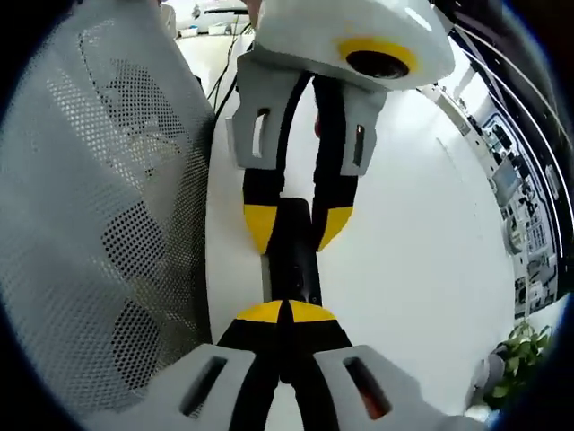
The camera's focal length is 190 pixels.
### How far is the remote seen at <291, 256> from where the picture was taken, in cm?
I'd estimate 13.9 centimetres.

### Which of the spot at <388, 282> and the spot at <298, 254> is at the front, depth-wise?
The spot at <298, 254>, I think.

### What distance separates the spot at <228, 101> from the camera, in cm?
21.9 centimetres from the camera.

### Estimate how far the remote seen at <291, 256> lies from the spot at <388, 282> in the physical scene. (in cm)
Estimated: 11.0 centimetres.

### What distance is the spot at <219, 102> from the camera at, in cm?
Maybe 21.4 centimetres.

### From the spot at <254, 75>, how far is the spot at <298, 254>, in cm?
Straight line: 12.2 centimetres.

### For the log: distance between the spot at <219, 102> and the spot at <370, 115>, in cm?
I'd say 20.6 centimetres.

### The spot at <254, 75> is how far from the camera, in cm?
Roughly 7.5 centimetres from the viewpoint.

